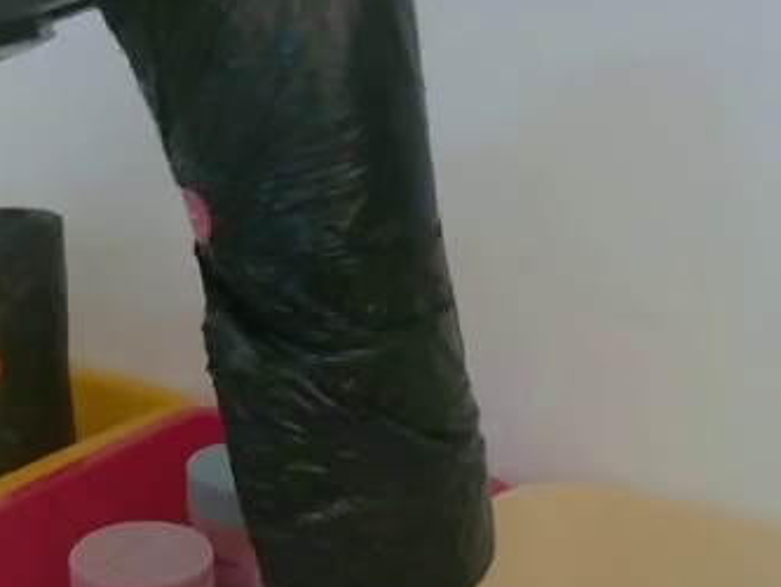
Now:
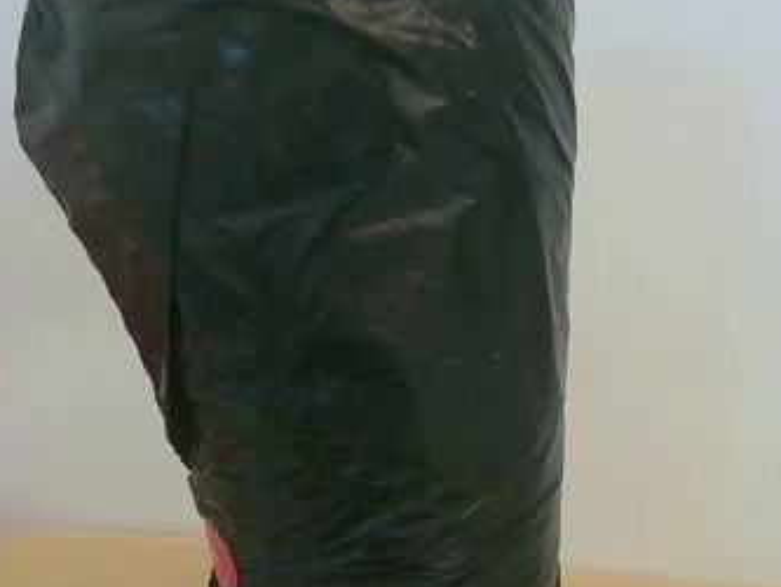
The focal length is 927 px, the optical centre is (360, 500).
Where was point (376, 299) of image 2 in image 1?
moved
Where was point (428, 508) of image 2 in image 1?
moved
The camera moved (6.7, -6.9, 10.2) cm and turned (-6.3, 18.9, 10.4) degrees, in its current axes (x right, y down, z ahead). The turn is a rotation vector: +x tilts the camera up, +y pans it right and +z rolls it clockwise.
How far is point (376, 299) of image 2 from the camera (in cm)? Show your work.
Match in image 1: it moved, so can't triangulate
Estimated depth ≈ 8.2 cm
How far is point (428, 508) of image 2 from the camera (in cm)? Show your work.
Match in image 1: it moved, so can't triangulate
Estimated depth ≈ 9.5 cm
